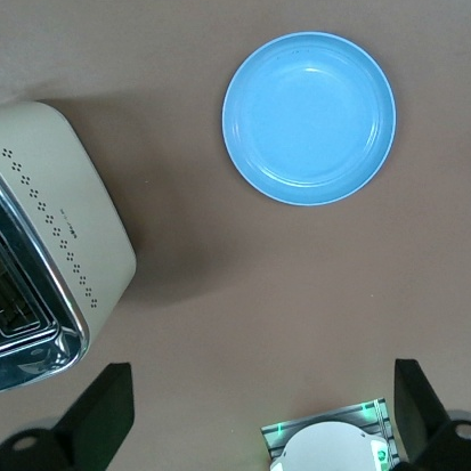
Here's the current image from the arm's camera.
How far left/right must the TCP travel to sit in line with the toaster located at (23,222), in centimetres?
Should be 21.7 centimetres left.
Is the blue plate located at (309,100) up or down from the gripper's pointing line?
The gripper should go up.
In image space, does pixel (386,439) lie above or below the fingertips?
Pixel (386,439) appears below the fingertips in the photo.
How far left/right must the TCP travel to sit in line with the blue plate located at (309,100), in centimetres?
Should be 2.7 centimetres right.
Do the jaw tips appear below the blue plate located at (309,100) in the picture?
Yes.
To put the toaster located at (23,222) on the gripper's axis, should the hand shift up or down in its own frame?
It's up.
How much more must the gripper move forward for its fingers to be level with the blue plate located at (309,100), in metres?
0.362 metres.
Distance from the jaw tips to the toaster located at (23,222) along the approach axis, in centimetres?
20.5 centimetres more.
